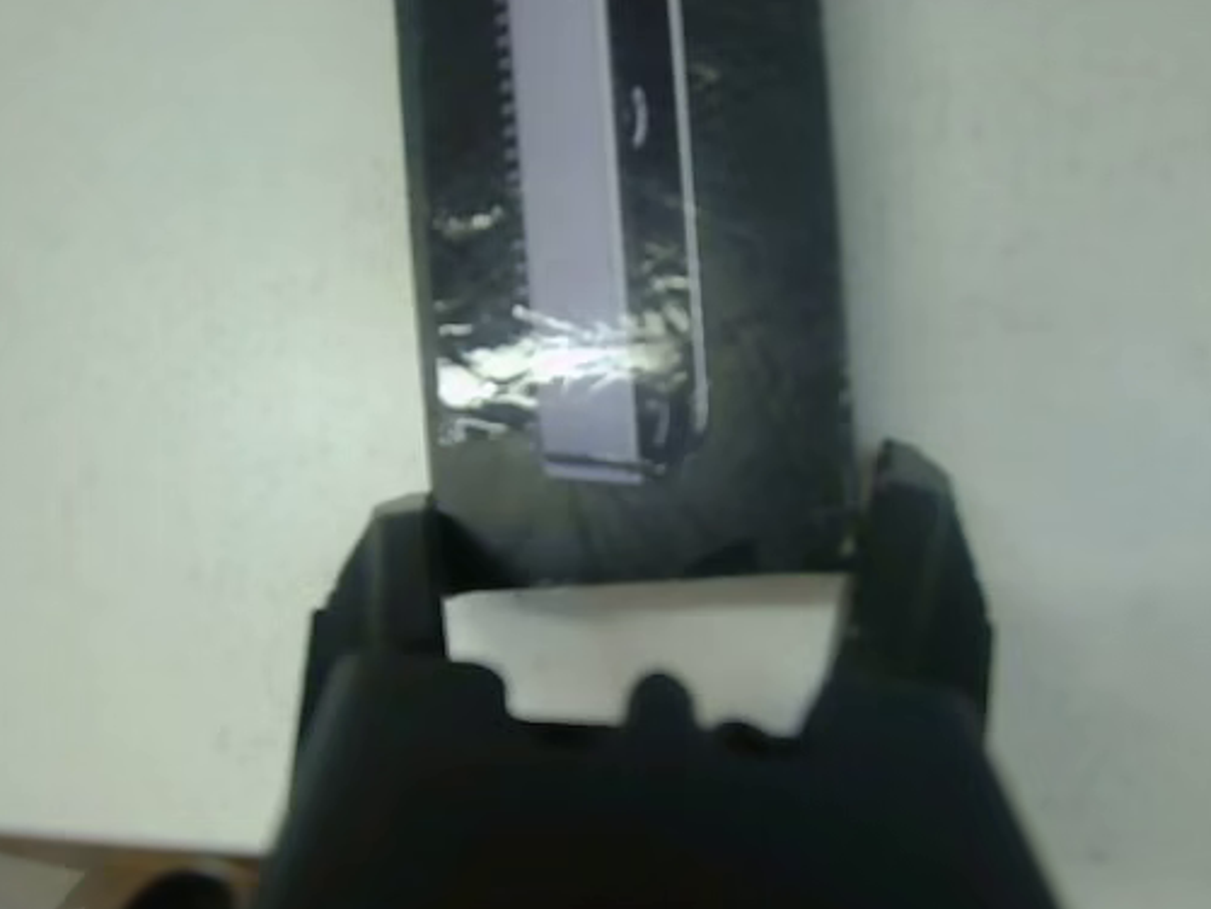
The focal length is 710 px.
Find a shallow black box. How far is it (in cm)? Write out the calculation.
Position in the image: (615, 117)
Opposite edges: (418, 279), (838, 248)
Span in pixels = √((838 − 418)² + (279 − 248)²) = 421 px
Real span ≈ 5.9 cm
Distance = focal length × real span / span in pixels = 710 × 5.9 / 421 = 10.0 cm
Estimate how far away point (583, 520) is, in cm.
10.1
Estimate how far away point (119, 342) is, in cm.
14.0
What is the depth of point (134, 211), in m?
0.139
